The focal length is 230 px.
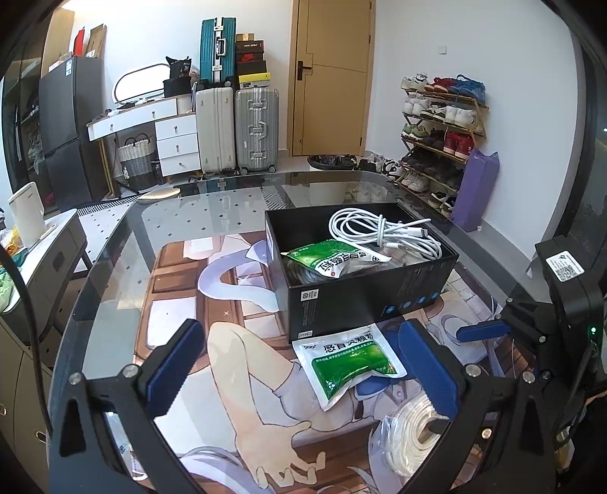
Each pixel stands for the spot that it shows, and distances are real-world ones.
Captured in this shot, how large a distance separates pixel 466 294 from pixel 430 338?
0.236m

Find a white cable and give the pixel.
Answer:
(383, 232)

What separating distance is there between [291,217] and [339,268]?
99mm

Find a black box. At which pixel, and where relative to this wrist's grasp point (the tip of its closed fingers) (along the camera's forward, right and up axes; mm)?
[364, 296], offset (56, 52, -2)

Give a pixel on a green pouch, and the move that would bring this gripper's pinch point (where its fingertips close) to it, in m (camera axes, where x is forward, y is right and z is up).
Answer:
(334, 260), offset (0.051, 0.025, 0.028)

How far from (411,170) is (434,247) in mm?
1898

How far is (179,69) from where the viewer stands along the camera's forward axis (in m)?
1.164

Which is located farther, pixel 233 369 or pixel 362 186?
pixel 362 186

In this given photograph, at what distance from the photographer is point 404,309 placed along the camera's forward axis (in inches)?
8.81

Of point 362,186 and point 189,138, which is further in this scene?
point 189,138

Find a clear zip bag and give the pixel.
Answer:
(414, 433)

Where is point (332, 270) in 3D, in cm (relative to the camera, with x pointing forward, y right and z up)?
(17.6, 2.3, -1.3)

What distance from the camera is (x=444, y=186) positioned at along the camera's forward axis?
58.52 inches

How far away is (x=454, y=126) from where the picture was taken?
1.096m

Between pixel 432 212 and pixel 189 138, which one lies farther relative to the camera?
pixel 189 138

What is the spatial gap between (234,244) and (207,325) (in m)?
0.139

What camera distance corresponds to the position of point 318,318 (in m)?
0.186

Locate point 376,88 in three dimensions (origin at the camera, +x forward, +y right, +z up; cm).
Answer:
(199.7, 81.4, 179.6)

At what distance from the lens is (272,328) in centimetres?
21.3

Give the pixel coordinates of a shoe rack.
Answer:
(440, 125)

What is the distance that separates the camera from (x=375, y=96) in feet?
6.782

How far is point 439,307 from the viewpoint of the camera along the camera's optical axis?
0.238m
